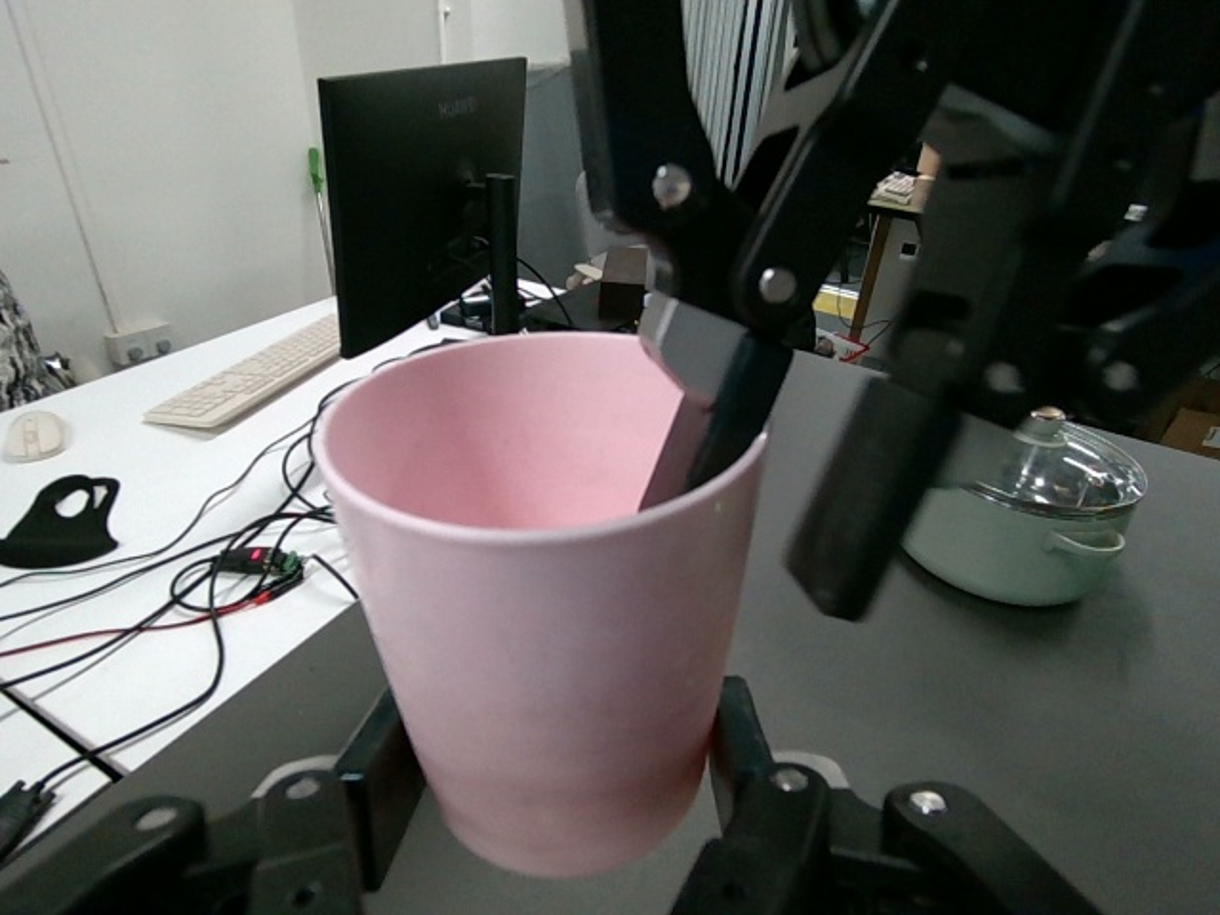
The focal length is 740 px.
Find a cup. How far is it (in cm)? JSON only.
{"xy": [553, 630], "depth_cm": 9.2}
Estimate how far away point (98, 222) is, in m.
1.973
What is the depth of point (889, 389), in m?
0.131
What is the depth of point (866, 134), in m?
0.102
